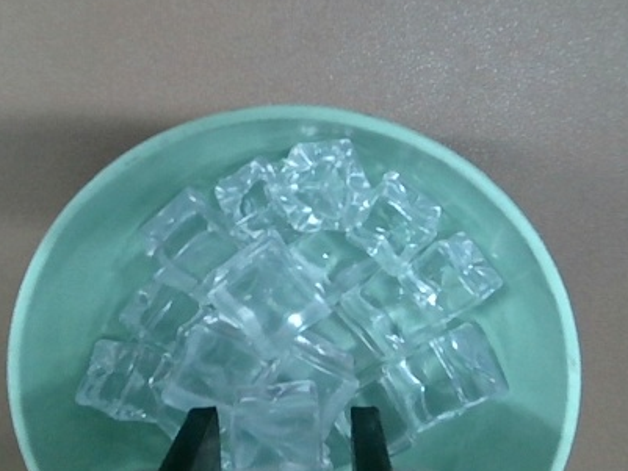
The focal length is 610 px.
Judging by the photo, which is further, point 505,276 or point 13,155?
point 13,155

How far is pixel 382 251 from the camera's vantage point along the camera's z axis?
16.2 cm

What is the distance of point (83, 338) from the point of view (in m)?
0.159

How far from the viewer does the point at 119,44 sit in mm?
178

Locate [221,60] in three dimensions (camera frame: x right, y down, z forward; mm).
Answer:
(-27, -52, 177)

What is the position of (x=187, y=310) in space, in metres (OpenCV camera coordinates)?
(-0.035, 0.021, 0.169)

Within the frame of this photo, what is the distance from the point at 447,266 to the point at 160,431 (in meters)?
0.094

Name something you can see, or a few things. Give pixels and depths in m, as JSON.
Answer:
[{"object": "pale green bowl", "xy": [55, 298], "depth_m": 0.147}]

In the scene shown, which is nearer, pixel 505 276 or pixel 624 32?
pixel 505 276

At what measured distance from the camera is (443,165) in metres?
0.131

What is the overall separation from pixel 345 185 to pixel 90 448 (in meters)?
0.096

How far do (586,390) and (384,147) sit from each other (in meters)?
0.113

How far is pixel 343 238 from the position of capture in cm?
16.5

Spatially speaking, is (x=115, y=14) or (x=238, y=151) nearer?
(x=238, y=151)

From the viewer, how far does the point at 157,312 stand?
0.167m

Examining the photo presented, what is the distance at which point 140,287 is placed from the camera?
165 mm

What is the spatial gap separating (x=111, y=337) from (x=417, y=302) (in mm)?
83

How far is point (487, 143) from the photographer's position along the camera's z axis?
179 millimetres
